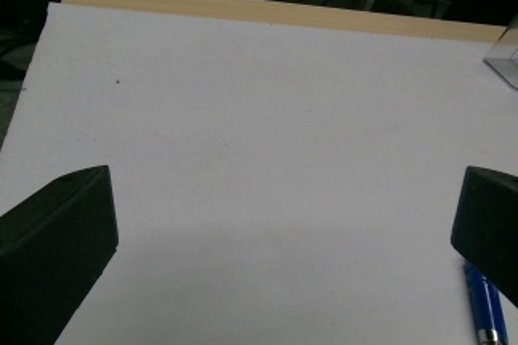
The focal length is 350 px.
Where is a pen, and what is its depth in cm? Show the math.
Location: (485, 299)
Edge pixels: (473, 318), (501, 312)
Apparent size = √((501 − 473)² + (318 − 312)²) = 29 px
True size ≈ 1.5 cm
Distance = focal length × true size ÷ apparent size = 350 × 1.5 ÷ 29 = 18.1 cm
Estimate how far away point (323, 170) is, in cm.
23.8
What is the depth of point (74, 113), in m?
0.228
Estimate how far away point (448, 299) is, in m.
0.193
